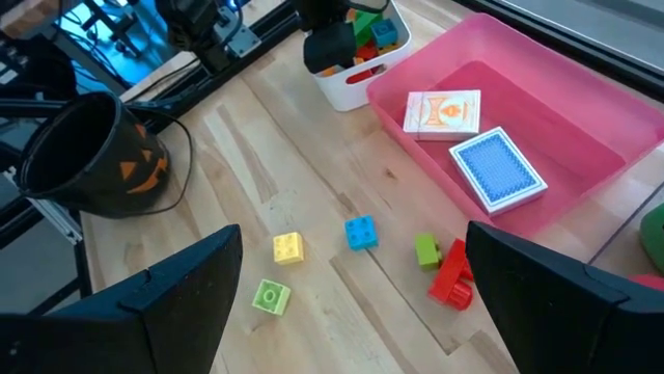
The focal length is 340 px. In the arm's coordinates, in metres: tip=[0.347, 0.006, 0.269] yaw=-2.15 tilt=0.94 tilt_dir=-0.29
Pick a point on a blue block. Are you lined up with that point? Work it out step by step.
Blue block: pixel (360, 230)
Spot straight below the gripper: (444, 333)
Offset right in the image ≈ -0.074 m
Offset up in the image ≈ 0.112 m
Image right, in the arm's axes = (cos(yaw), sin(yaw)) = (cos(-2.15), sin(-2.15)) = (-0.547, -0.837)
Image up, in the arm's axes = (-sin(yaw), cos(yaw)) = (0.837, -0.547)
Move = offset right × image right + offset up × image up = -0.074 × (-0.547, -0.837) + 0.112 × (0.837, -0.547) = (0.134, 0.001) m
Target = tip + move = (0.347, 0.006) + (0.134, 0.001) = (0.481, 0.007) m
Distance to move = √(0.134² + 0.001²) = 0.134 m
Lined up (within 0.02 m)? 0.134 ≥ 0.02, so no
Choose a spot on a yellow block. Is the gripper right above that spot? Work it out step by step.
Yellow block: pixel (288, 247)
Spot straight below the gripper: (444, 333)
Offset right in the image ≈ -0.163 m
Offset up in the image ≈ 0.100 m
Image right, in the arm's axes = (cos(yaw), sin(yaw)) = (cos(-2.15), sin(-2.15)) = (-0.547, -0.837)
Image up, in the arm's axes = (-sin(yaw), cos(yaw)) = (0.837, -0.547)
Move = offset right × image right + offset up × image up = -0.163 × (-0.547, -0.837) + 0.100 × (0.837, -0.547) = (0.173, 0.082) m
Target = tip + move = (0.347, 0.006) + (0.173, 0.082) = (0.520, 0.088) m
Distance to move = √(0.173² + 0.082²) = 0.191 m
Lined up (within 0.02 m)? 0.191 ≥ 0.02, so no
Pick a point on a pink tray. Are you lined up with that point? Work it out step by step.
Pink tray: pixel (582, 129)
Spot straight below the gripper: (444, 333)
Offset right in the image ≈ 0.187 m
Offset up in the image ≈ 0.209 m
Image right, in the arm's axes = (cos(yaw), sin(yaw)) = (cos(-2.15), sin(-2.15)) = (-0.547, -0.837)
Image up, in the arm's axes = (-sin(yaw), cos(yaw)) = (0.837, -0.547)
Move = offset right × image right + offset up × image up = 0.187 × (-0.547, -0.837) + 0.209 × (0.837, -0.547) = (0.073, -0.271) m
Target = tip + move = (0.347, 0.006) + (0.073, -0.271) = (0.420, -0.265) m
Distance to move = √(0.073² + (-0.271)²) = 0.281 m
Lined up (within 0.02 m)? 0.281 ≥ 0.02, so no
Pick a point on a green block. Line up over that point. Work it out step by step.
Green block: pixel (273, 294)
Spot straight below the gripper: (444, 333)
Offset right in the image ≈ -0.182 m
Offset up in the image ≈ 0.046 m
Image right, in the arm's axes = (cos(yaw), sin(yaw)) = (cos(-2.15), sin(-2.15)) = (-0.547, -0.837)
Image up, in the arm's axes = (-sin(yaw), cos(yaw)) = (0.837, -0.547)
Move = offset right × image right + offset up × image up = -0.182 × (-0.547, -0.837) + 0.046 × (0.837, -0.547) = (0.138, 0.127) m
Target = tip + move = (0.347, 0.006) + (0.138, 0.127) = (0.485, 0.133) m
Distance to move = √(0.138² + 0.127²) = 0.188 m
Lined up to begin with (within 0.02 m)? 0.188 ≥ 0.02, so no
